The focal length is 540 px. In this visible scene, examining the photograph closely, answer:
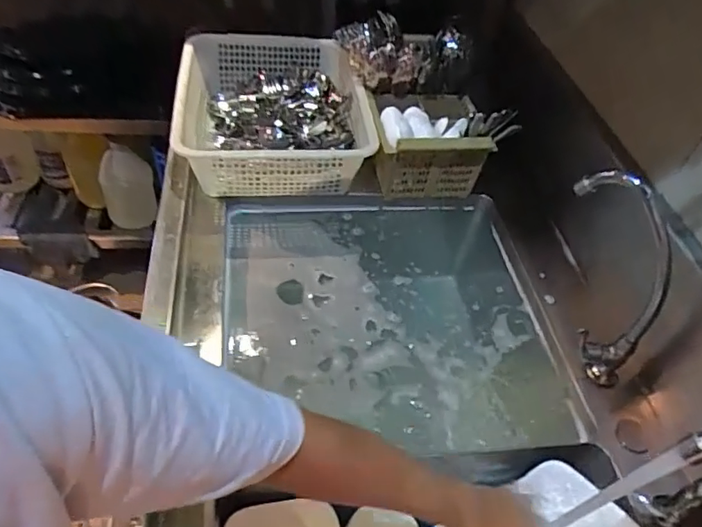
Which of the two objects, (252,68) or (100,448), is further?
(252,68)

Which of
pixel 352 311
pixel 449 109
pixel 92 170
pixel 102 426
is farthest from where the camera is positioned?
pixel 92 170

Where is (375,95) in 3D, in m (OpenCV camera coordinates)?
(0.049, -0.334, 1.073)

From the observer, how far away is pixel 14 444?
8.86 inches

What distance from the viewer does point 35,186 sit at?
177.4cm

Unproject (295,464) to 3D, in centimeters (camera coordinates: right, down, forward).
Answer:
(-4.7, 17.0, 45.6)

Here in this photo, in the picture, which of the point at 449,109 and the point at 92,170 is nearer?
the point at 449,109

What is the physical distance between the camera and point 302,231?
1018 millimetres

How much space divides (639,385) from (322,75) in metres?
0.863

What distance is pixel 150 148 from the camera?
1483 millimetres

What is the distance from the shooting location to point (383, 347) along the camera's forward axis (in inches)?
33.40

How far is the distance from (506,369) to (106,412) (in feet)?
2.233

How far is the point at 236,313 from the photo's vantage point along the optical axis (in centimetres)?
88.0

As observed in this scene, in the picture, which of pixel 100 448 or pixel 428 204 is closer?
pixel 100 448

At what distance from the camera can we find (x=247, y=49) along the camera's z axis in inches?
47.60

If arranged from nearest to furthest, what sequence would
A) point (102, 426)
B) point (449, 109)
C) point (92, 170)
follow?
point (102, 426), point (449, 109), point (92, 170)

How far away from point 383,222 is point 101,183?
3.508ft

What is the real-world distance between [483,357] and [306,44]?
783 mm

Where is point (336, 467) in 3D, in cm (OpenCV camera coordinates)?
(-1.3, 17.3, 46.0)

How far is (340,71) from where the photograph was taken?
1186mm

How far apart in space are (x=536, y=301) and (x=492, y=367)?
155 mm

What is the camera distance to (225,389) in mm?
363

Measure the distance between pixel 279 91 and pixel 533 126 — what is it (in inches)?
21.67
